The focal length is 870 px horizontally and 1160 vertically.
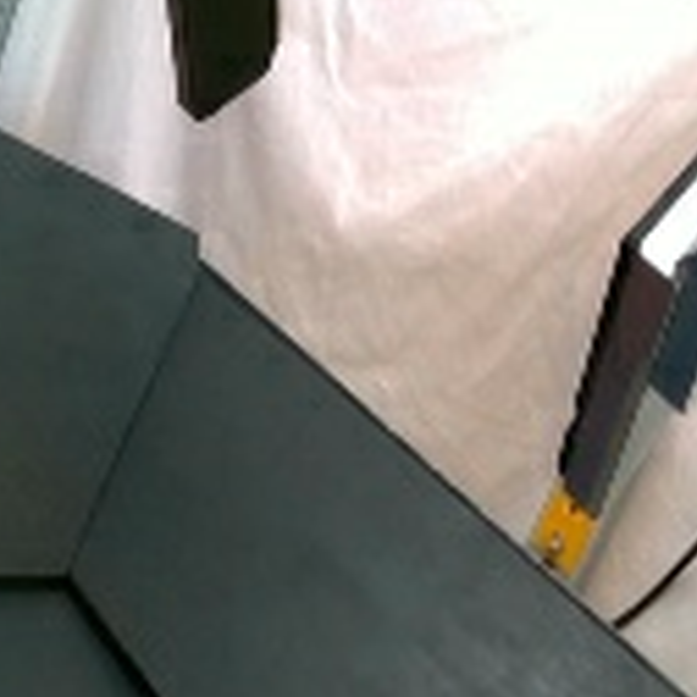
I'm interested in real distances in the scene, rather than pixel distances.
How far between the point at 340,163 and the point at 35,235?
26.3cm

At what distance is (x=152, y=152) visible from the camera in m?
0.84

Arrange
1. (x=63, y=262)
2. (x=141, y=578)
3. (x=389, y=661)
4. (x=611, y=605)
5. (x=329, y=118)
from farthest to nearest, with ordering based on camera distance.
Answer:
(x=329, y=118) → (x=611, y=605) → (x=63, y=262) → (x=141, y=578) → (x=389, y=661)

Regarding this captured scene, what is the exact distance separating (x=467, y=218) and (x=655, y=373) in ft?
1.77

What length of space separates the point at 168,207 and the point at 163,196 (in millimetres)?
14

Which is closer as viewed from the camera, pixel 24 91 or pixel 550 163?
pixel 550 163

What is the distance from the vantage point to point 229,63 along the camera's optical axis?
0.15 metres

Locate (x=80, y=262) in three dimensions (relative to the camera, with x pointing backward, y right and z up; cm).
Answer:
(-56.0, -17.3, 4.1)

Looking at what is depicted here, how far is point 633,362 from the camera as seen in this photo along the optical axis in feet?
0.39

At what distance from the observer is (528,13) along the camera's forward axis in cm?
67.8

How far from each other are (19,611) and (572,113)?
0.44m

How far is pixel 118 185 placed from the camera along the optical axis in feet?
2.82

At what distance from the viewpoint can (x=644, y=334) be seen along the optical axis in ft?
0.38

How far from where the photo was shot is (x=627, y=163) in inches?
23.58

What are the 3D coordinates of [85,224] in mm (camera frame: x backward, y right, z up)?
(-571, -173, 61)

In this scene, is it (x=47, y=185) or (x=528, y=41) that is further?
(x=528, y=41)

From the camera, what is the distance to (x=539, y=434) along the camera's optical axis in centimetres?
62.2

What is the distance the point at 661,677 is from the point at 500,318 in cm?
23.0

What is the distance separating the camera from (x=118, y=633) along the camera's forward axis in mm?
487

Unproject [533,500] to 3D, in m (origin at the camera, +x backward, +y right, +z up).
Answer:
(-0.619, 0.133, -0.082)

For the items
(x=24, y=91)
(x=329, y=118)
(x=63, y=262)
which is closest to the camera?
(x=63, y=262)

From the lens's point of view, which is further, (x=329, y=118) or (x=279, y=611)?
(x=329, y=118)

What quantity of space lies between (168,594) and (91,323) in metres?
0.15
